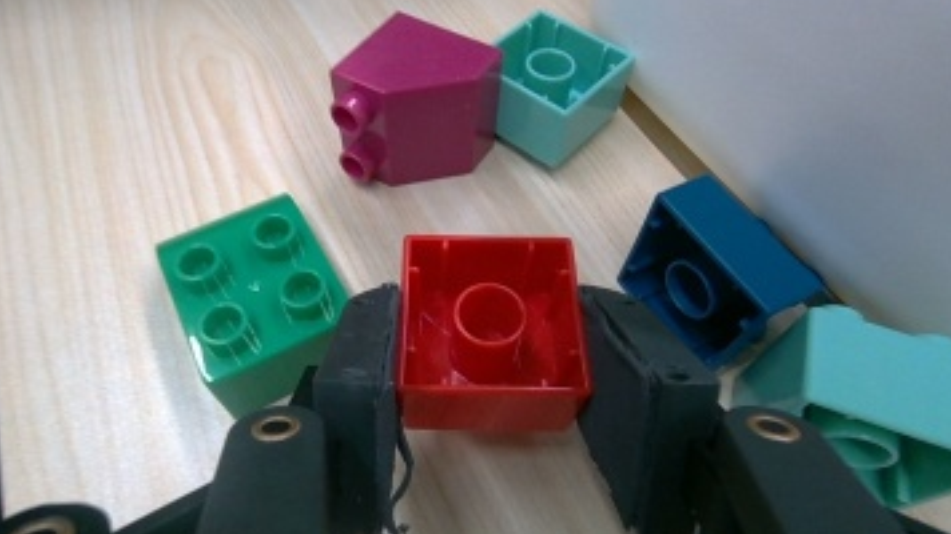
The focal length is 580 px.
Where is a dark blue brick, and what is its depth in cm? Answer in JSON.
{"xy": [714, 265], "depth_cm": 11.4}
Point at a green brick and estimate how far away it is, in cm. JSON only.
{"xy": [249, 300], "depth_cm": 11.7}
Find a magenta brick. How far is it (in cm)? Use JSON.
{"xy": [420, 97], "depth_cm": 13.6}
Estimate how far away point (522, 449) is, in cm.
11.9
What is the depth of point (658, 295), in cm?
13.2
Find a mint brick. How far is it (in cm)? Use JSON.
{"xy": [898, 401], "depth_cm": 9.2}
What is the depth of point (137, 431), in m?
0.121
